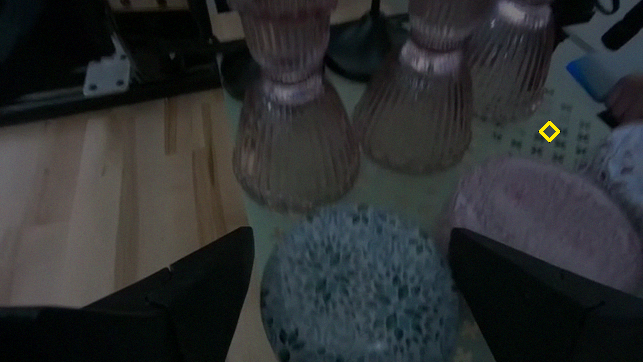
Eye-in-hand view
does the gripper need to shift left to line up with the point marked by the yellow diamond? No
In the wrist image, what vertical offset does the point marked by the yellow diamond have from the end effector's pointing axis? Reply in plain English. In the gripper frame, the point marked by the yellow diamond's up/down displacement from the approach line is 0.020 m up.
